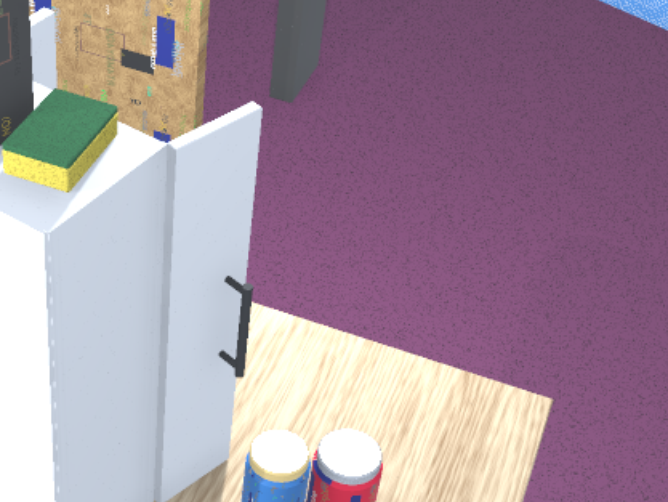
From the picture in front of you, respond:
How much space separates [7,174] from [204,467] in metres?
0.542

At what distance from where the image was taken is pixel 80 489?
1322mm

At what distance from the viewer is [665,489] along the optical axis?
8.022ft

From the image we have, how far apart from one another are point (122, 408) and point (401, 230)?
1675mm

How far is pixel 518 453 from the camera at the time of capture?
64.46 inches

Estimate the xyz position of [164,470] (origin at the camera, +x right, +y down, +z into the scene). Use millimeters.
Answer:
(-193, 250, 1465)

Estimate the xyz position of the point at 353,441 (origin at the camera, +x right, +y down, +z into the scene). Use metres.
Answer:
(0.022, 0.217, 1.475)

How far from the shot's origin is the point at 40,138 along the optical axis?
111.1 cm

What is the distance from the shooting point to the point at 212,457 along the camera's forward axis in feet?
5.039

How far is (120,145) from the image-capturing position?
117.0cm

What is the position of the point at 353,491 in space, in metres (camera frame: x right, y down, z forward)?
(0.022, 0.269, 1.446)

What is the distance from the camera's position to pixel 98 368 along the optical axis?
124.3cm

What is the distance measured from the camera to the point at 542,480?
242.6 centimetres

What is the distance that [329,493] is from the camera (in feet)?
4.775
